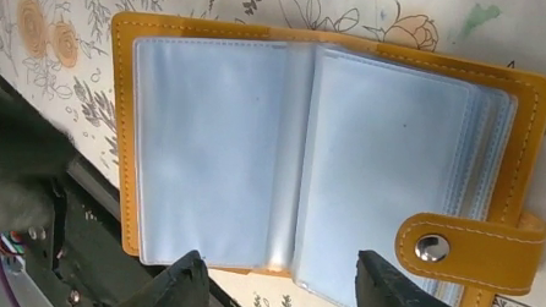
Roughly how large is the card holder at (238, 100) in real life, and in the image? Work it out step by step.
Physical size ~ 14.6 cm
Edge pixels: (119, 145), (526, 189)
Size in pixels = sqrt((526 - 119)**2 + (189 - 145)**2) = 409 px
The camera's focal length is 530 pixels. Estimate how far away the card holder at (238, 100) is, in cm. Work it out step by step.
Depth = focal length * physical size / size in pixels = 530 * 14.6 / 409 = 18.9 cm
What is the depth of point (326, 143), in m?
0.188
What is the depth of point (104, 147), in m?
0.315
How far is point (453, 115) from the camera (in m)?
0.157
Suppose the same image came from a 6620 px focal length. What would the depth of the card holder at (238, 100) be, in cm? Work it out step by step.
Depth = focal length * physical size / size in pixels = 6620 * 14.6 / 409 = 236.3 cm
